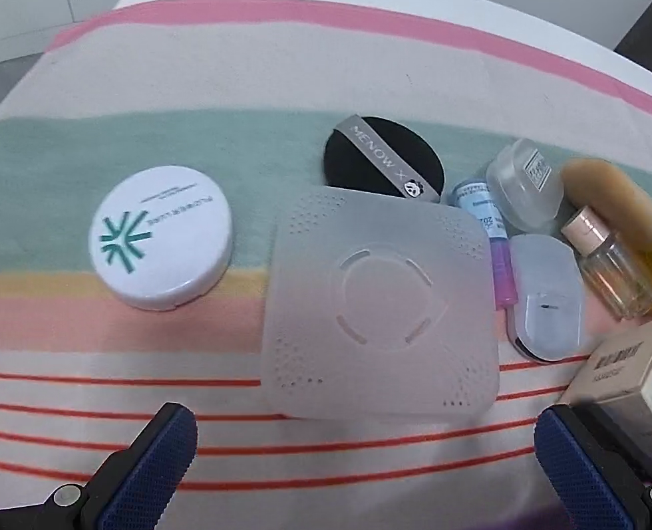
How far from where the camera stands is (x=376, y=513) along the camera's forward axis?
0.13m

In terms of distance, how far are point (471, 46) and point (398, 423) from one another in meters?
0.25

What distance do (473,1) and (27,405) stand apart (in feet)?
1.31

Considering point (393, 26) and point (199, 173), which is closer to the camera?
point (199, 173)

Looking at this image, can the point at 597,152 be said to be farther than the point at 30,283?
Yes

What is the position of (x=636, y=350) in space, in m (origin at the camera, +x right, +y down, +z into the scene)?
(0.122, 0.032, 0.125)

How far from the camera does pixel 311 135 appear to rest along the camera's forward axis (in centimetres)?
18.9

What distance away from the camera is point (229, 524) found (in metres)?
0.12

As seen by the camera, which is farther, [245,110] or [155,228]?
[245,110]

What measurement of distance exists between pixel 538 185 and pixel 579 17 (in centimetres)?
92.2

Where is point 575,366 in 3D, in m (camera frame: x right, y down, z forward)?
(0.115, 0.046, 0.160)

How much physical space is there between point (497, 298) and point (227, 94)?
0.534 feet

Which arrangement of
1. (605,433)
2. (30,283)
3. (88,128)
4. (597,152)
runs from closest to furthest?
(605,433), (30,283), (88,128), (597,152)

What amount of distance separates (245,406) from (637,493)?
123mm

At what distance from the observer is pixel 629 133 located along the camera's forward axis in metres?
0.24

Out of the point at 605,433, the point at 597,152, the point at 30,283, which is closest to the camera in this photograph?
the point at 605,433

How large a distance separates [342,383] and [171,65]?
0.19 meters

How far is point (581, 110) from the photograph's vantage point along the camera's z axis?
241mm

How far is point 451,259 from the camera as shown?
0.515 ft

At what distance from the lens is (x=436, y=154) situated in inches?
7.16

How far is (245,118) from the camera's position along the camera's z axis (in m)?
0.19

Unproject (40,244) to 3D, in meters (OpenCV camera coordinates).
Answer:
(-0.126, -0.011, 0.148)

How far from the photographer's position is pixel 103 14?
0.706ft
